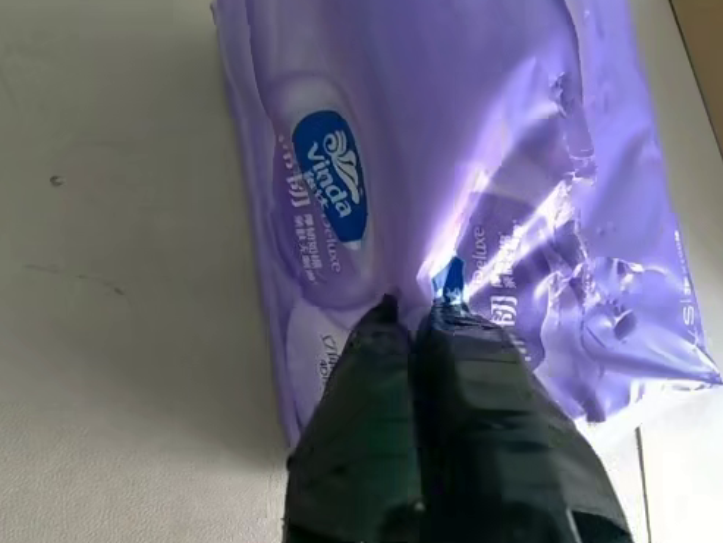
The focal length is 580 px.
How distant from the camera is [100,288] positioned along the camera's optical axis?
13.4 cm

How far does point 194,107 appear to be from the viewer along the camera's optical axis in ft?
0.515

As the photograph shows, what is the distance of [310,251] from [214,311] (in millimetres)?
39

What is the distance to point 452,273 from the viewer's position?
0.310ft

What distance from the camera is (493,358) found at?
0.071m

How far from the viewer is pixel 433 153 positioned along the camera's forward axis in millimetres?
94

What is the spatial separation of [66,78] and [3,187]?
0.032 metres

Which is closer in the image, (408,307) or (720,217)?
(408,307)

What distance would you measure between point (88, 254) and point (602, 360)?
11.8 cm

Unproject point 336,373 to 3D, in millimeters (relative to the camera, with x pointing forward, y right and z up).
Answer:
(73, -3, -13)

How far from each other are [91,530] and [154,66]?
4.52 inches

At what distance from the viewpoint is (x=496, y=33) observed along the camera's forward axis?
0.324 ft

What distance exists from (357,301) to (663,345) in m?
0.075

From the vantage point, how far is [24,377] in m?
0.121

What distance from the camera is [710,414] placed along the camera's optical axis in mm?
250

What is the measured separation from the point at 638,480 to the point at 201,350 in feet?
0.563

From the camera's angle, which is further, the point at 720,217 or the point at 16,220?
the point at 720,217

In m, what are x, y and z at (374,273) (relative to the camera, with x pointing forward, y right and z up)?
(0.104, 0.002, 0.000)

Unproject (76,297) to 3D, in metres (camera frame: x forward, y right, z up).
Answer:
(0.131, -0.065, -0.006)

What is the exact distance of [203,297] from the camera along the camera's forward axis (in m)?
0.147

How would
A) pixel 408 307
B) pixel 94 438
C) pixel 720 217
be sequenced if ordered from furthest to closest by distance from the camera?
pixel 720 217 > pixel 94 438 > pixel 408 307

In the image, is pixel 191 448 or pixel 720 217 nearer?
pixel 191 448

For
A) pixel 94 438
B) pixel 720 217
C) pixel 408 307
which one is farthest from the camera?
pixel 720 217
